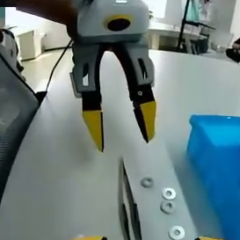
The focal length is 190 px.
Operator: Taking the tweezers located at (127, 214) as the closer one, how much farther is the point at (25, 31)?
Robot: 321.8 cm
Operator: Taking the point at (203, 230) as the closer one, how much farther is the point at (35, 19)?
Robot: 339.4 cm
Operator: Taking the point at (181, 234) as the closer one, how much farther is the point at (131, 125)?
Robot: 15.4 cm
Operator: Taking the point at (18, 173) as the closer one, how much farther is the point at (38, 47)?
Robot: 363.8 cm
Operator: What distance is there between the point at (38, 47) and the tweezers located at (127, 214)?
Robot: 455.1 cm
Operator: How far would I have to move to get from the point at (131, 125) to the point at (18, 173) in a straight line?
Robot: 18.5 cm
